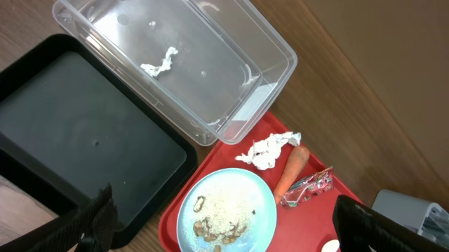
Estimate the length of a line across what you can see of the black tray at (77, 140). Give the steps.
Actual size ≈ 19.9 cm
Edge pixels: (31, 195), (128, 88)
Apparent size = √((128 − 31)² + (195 − 88)²) = 144 px
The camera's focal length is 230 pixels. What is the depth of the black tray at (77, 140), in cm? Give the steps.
Depth = focal length × actual size ÷ apparent size = 230 × 19.9 ÷ 144 = 31.8 cm
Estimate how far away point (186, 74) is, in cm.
40.1
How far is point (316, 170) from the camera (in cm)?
48.5
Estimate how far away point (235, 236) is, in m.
0.407
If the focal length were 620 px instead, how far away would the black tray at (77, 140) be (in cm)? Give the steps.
Depth = focal length × actual size ÷ apparent size = 620 × 19.9 ÷ 144 = 85.7 cm
